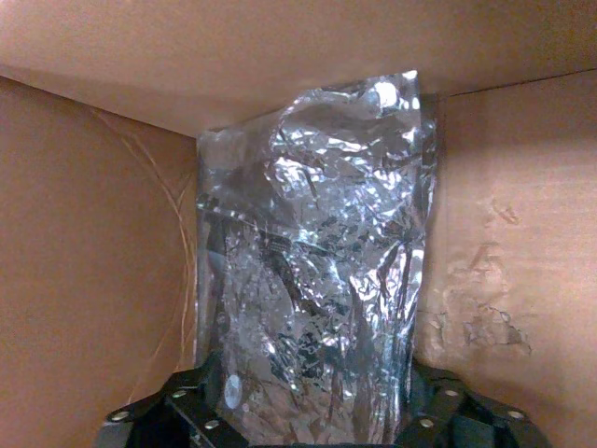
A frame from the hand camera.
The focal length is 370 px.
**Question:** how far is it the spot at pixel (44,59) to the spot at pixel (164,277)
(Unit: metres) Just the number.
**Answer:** 0.148

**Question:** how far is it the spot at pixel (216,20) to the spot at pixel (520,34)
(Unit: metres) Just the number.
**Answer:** 0.113

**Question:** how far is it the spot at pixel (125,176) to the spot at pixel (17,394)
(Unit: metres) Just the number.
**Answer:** 0.131

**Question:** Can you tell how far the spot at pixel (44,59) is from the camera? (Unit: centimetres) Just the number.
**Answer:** 16.4

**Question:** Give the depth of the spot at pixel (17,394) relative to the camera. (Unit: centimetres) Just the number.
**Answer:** 18.6

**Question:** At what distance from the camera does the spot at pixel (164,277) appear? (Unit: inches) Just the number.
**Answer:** 10.1

